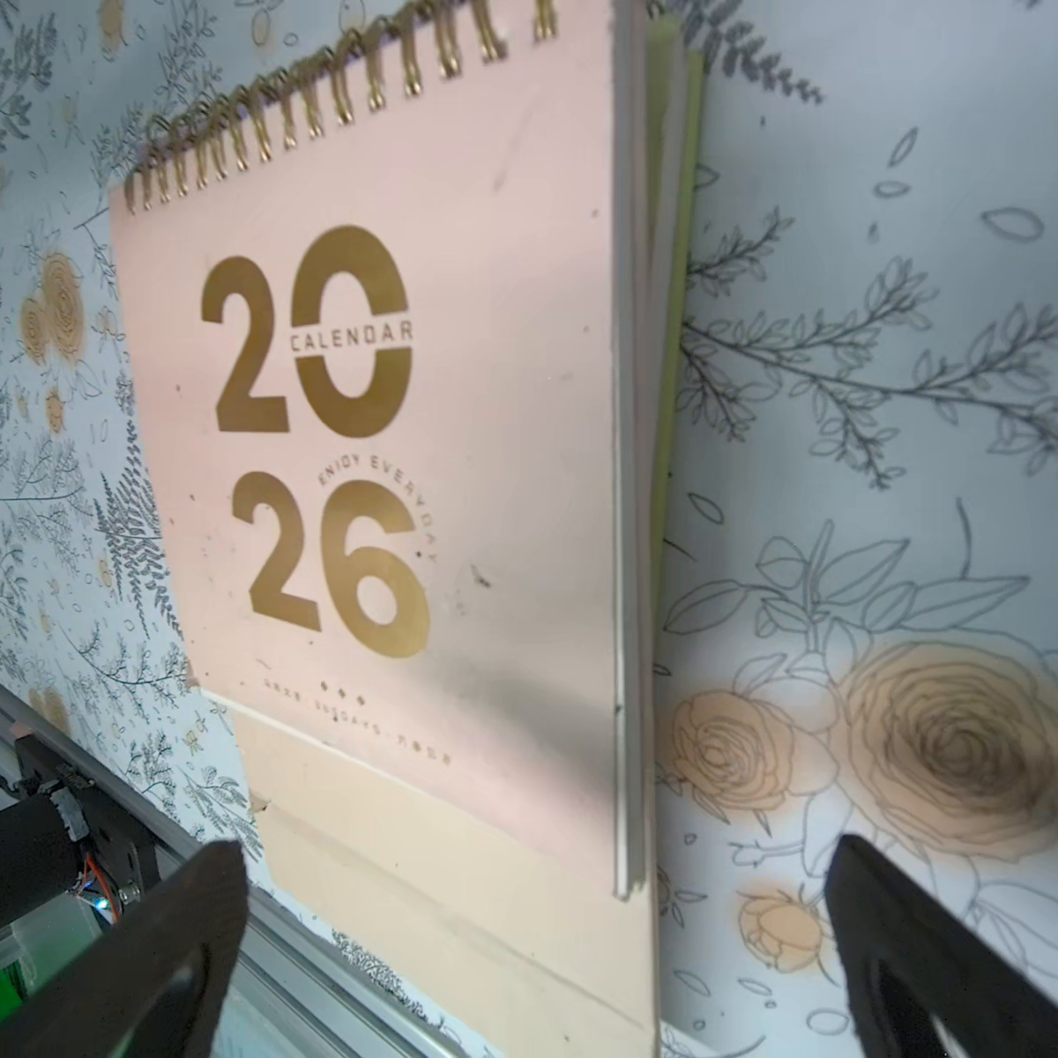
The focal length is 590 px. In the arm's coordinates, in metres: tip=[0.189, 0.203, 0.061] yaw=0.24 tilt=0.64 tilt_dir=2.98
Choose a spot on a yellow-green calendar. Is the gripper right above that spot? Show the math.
Yellow-green calendar: pixel (673, 276)
Going straight down, the gripper lands at: (596, 795)
Gap right in the image ≈ 0.000 m
Gap up in the image ≈ 0.091 m
Image right, in the arm's axes = (cos(yaw), sin(yaw)) = (cos(0.24), sin(0.24)) = (0.971, 0.238)
Image up, in the arm's axes = (-sin(yaw), cos(yaw)) = (-0.238, 0.971)
Move = gap right · image right + gap up · image up = 0.000 · (0.971, 0.238) + 0.091 · (-0.238, 0.971) = (-0.022, 0.088) m
Target = tip + move = (0.189, 0.203) + (-0.022, 0.088) = (0.167, 0.291) m
Length of the move = √((-0.022)² + 0.088²) = 0.091 m
Lined up (within 0.02 m)? 0.091 ≥ 0.02, so no
